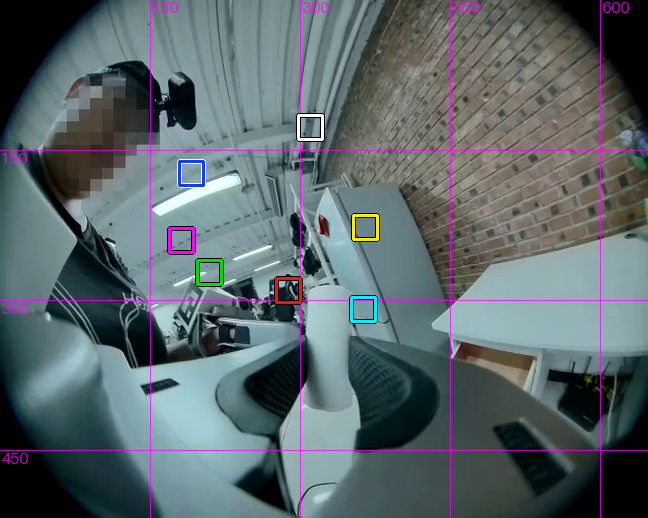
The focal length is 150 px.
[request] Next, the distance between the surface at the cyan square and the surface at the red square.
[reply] Roughly 1.51 m.
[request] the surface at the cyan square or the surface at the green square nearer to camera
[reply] The surface at the cyan square.
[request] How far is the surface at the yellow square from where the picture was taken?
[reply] Roughly 0.94 m.
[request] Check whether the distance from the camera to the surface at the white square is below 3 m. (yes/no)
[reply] Yes.
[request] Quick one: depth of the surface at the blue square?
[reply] Roughly 1.63 m.
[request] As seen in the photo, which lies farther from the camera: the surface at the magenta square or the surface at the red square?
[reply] The surface at the magenta square.
